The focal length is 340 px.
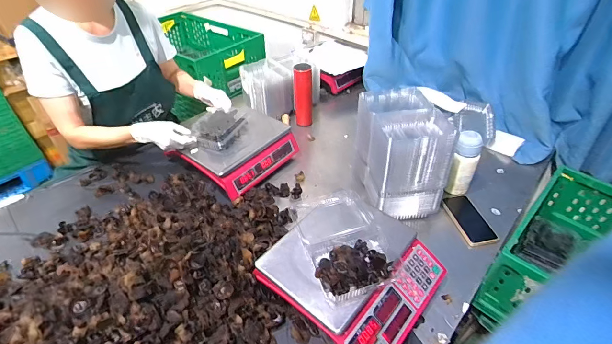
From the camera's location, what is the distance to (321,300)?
633 mm

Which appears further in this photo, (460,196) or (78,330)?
(460,196)

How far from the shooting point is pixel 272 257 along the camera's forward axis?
705 millimetres

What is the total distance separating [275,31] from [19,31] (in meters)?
1.250

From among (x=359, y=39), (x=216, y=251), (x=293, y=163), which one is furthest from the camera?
(x=359, y=39)

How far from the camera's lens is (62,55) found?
0.899m

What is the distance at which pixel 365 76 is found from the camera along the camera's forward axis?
146.8cm

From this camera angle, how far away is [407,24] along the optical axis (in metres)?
1.385

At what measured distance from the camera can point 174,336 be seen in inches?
25.54

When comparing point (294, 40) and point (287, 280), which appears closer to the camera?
point (287, 280)

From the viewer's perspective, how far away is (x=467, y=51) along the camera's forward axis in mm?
1327

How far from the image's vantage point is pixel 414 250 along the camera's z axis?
2.437 ft

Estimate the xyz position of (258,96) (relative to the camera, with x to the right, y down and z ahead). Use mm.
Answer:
(-176, -280, 1242)

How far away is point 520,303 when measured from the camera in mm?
720

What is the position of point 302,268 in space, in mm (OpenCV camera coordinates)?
(-7, 194, 677)

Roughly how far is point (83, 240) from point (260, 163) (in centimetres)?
50.9

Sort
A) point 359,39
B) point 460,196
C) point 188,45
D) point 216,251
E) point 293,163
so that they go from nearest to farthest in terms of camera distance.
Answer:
point 216,251 → point 460,196 → point 293,163 → point 359,39 → point 188,45

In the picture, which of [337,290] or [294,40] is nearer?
[337,290]

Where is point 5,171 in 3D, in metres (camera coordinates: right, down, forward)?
(-1.916, -0.002, 2.152)

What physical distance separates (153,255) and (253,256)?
210 millimetres

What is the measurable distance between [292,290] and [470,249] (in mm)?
484

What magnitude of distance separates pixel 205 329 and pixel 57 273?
40.8 centimetres

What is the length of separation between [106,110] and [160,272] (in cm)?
57.1
